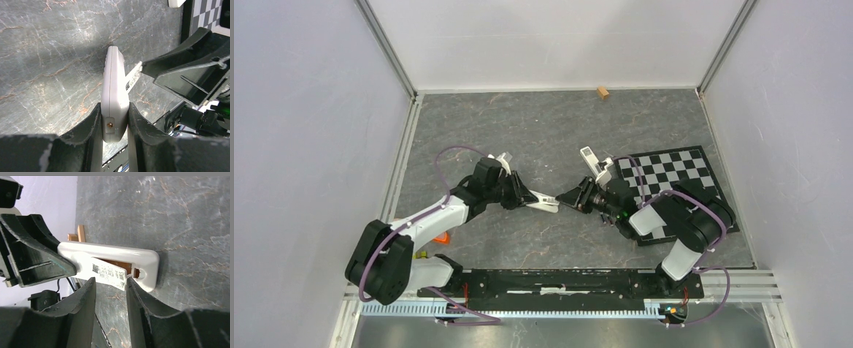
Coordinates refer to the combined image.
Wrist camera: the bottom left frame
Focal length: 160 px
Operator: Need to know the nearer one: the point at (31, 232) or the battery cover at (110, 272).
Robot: The battery cover at (110, 272)
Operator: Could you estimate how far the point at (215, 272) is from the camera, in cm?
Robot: Roughly 12.1 cm
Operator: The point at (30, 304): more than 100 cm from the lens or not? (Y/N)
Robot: N
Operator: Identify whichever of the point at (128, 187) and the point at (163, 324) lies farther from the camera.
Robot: The point at (128, 187)
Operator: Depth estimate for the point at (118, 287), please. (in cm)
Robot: Roughly 16.6 cm
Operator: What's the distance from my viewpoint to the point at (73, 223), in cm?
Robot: Roughly 70.1 cm
